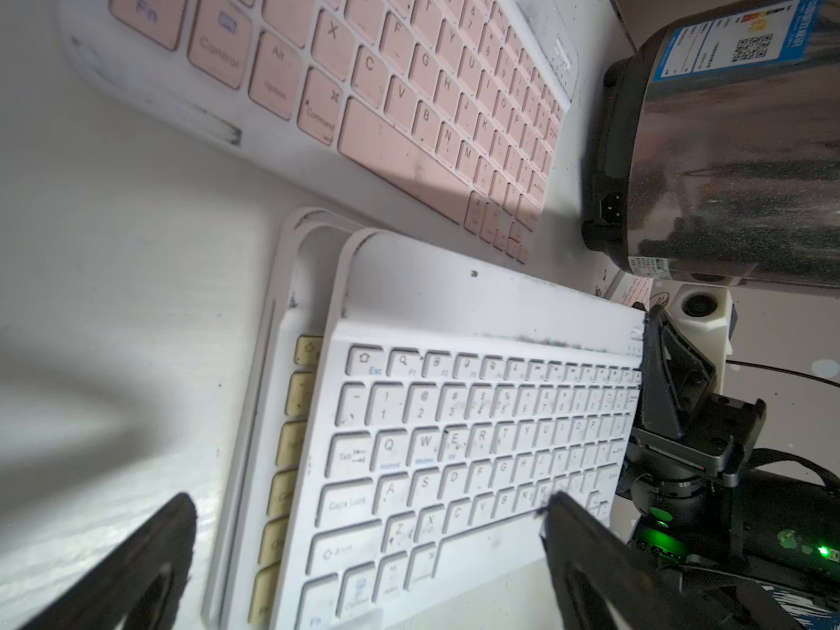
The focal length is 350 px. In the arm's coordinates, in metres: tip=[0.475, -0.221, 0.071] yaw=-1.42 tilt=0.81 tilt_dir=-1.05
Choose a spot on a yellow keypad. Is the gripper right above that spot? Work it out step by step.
Yellow keypad: pixel (298, 435)
Spot straight below the gripper: (309, 462)
Gap right in the picture ≈ 0.002 m
Gap up in the picture ≈ 0.005 m
Picture right, in the arm's axes = (cos(yaw), sin(yaw)) = (cos(-1.42), sin(-1.42)) = (0.150, -0.989)
Picture up, in the arm's axes = (-sin(yaw), cos(yaw)) = (0.989, 0.150)
Move = gap right · picture right + gap up · picture up = 0.002 · (0.150, -0.989) + 0.005 · (0.989, 0.150) = (0.005, -0.001) m
New position = tip + move = (0.475, -0.221) + (0.005, -0.001) = (0.480, -0.222) m
Distance to move = √(0.005² + (-0.001)²) = 0.005 m
Lined up (within 0.02 m)? 0.005 < 0.02, so yes
